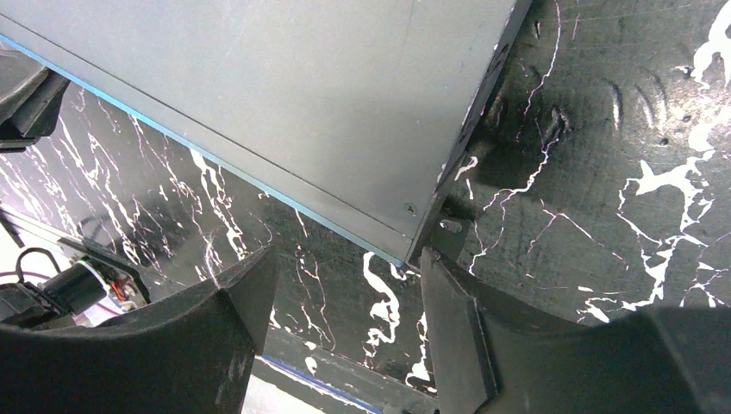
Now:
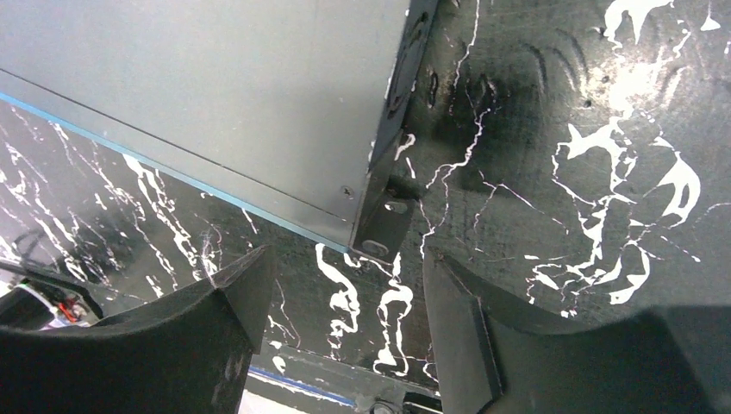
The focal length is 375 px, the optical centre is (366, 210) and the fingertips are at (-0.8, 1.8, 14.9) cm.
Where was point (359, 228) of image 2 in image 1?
[417, 244]
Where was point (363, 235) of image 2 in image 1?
[419, 251]
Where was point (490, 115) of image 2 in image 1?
[558, 144]
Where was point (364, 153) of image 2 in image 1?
[433, 175]
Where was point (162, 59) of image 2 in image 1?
[248, 71]
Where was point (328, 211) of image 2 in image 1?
[388, 225]
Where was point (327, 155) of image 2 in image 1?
[395, 172]
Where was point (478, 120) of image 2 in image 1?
[545, 148]
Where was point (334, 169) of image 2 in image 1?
[400, 186]
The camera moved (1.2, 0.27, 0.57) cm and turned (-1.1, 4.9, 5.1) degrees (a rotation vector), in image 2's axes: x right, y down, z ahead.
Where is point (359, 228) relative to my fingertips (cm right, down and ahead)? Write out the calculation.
Same point in image 1: (417, 244)
Lens distortion: small
With the camera's turn undone = (417, 244) rotated by (1.1, -4.9, -5.1) degrees = (387, 233)
Shift in x = 387 - 359 = 28 px
Pixels from centre = 387 - 366 = 21 px
Depth = (focal length × move right - pixels from centre × move ahead) / shift = (375 × 1.2 - 21 × 0.57) / 28 = (450 - 11.97) / 28 = 438.03 / 28 = 15.6 cm
Right of the camera = (x - centre x) × depth / focal length = (359 - 366) × 15.6 / 375 = -0.3 cm
Down from the camera = (y - centre y) × depth / focal length = (228 - 210) × 15.6 / 375 = 0.7 cm
Offset = (right, down, depth) - fingertips = (-0.3, 0.7, 15.6) - (-0.8, 1.8, 14.9) = (0.5, -1.1, 0.7) cm
Between the fingers? maybe
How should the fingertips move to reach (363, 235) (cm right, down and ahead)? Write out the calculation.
Same point in image 1: (419, 251)
Lens distortion: small
With the camera's turn undone = (419, 251) rotated by (1.1, -4.9, -5.1) degrees = (390, 240)
Shift in x = 390 - 363 = 27 px
Pixels from centre = 390 - 366 = 24 px
Depth = (focal length × move right - pixels from centre × move ahead) / shift = (375 × 1.2 - 24 × 0.57) / 27 = (450 - 13.68) / 27 = 436.32 / 27 = 16.2 cm
Right of the camera = (x - centre x) × depth / focal length = (363 - 366) × 16.2 / 375 = -0.1 cm
Down from the camera = (y - centre y) × depth / focal length = (235 - 210) × 16.2 / 375 = 1.1 cm
Offset = (right, down, depth) - fingertips = (-0.1, 1.1, 16.2) - (-0.8, 1.8, 14.9) = (0.7, -0.7, 1.3) cm
Between the fingers? maybe
